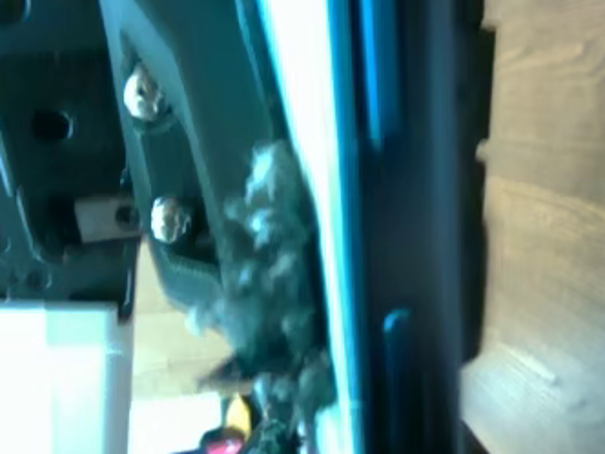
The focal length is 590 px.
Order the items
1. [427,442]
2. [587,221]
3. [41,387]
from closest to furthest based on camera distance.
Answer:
[427,442]
[41,387]
[587,221]

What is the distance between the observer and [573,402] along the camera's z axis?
18.60 inches

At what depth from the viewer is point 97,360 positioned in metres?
0.212

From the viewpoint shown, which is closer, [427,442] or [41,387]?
[427,442]

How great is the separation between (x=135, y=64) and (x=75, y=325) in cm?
13.5

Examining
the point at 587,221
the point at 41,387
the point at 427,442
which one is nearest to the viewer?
the point at 427,442

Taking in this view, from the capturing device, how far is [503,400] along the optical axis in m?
0.596

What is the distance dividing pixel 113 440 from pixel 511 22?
0.475 meters

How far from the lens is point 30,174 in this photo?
0.125 meters

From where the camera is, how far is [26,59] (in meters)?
0.114

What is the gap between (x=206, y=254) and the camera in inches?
3.80

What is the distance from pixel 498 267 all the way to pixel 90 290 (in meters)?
0.468

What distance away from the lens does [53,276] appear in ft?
0.638

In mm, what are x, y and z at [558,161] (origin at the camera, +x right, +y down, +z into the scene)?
(213, -55, 468)

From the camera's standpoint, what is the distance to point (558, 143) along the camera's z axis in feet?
1.529

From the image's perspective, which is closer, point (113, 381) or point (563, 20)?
point (113, 381)

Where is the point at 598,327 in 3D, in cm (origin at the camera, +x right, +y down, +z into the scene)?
(23.0, 7.8, 43.2)

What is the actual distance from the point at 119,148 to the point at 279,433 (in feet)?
0.235

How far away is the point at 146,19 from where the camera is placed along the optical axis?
0.273 feet

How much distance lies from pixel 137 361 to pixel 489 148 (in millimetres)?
629

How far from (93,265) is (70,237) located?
0.208ft

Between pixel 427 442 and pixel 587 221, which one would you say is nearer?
pixel 427 442

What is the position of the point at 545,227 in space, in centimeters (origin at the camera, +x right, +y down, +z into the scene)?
(21.3, 0.0, 49.4)
